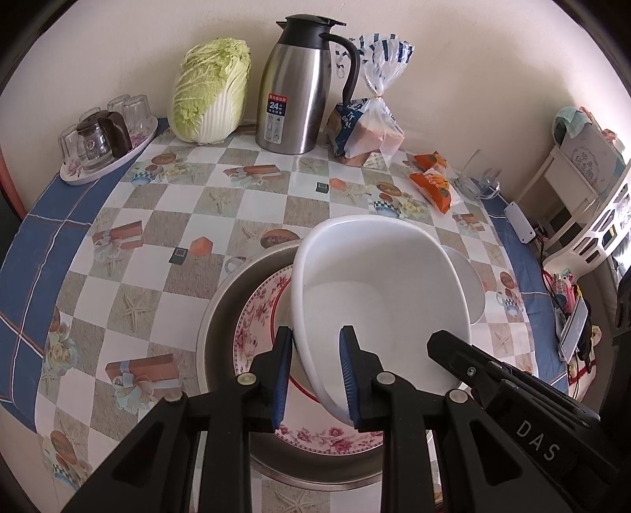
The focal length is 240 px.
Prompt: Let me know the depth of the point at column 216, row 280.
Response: 26.7 centimeters.

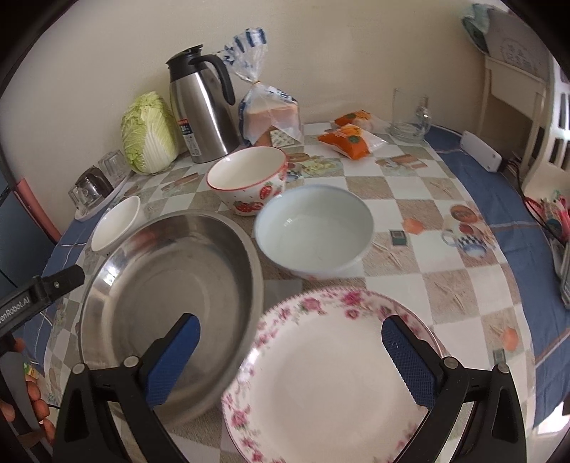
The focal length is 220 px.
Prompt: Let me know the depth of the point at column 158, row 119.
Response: 37.3 centimeters.

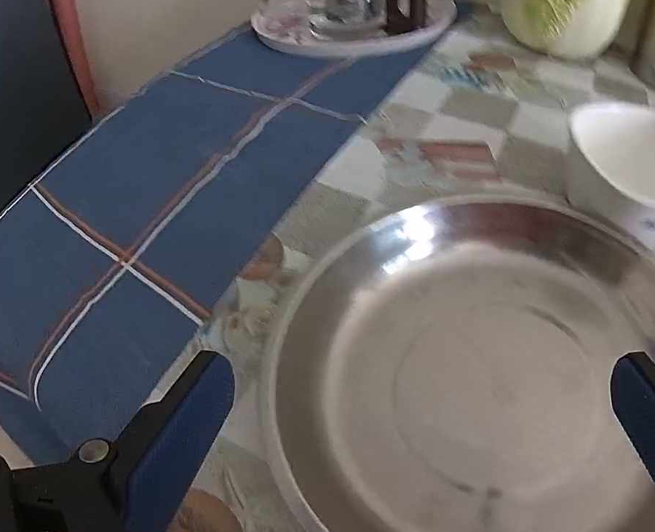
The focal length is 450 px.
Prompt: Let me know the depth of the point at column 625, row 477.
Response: 17.0 centimeters.

